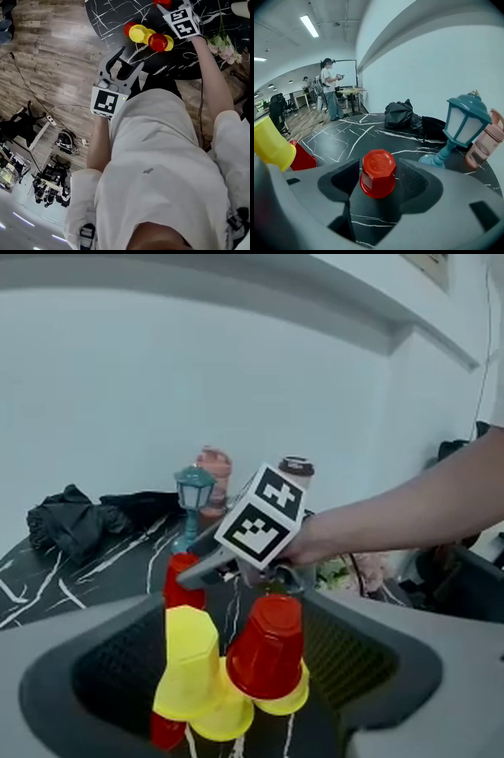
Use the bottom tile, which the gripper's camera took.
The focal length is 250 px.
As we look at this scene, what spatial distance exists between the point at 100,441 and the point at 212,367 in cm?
40.1

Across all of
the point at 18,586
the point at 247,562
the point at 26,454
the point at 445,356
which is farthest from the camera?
the point at 445,356

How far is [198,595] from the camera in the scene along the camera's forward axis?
0.368 metres

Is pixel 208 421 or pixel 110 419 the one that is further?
pixel 208 421

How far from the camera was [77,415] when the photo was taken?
565 mm

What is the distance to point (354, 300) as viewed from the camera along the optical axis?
70.7cm

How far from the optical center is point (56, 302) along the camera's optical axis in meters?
0.404

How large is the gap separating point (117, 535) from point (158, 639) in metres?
0.475

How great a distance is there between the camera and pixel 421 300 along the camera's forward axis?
2.202 feet

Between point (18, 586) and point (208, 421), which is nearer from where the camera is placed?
point (18, 586)

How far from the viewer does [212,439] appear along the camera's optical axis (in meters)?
0.759

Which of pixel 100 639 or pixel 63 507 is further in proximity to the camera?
pixel 63 507

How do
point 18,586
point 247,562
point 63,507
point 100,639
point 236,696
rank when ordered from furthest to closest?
point 63,507 → point 18,586 → point 247,562 → point 236,696 → point 100,639

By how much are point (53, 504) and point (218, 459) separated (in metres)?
0.400

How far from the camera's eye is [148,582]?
0.406 m

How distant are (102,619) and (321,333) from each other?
38.77 inches

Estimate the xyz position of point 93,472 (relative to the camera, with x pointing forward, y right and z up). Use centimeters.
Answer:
(65.1, -47.5, 9.3)

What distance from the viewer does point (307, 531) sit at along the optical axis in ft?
0.957

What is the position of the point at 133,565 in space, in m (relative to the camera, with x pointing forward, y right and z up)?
(0.434, -0.222, -0.118)

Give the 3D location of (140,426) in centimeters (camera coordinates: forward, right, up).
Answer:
(65.1, -32.8, 23.0)

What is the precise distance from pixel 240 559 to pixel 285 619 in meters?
0.095

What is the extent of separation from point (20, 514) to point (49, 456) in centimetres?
23.6

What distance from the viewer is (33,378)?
47.0cm
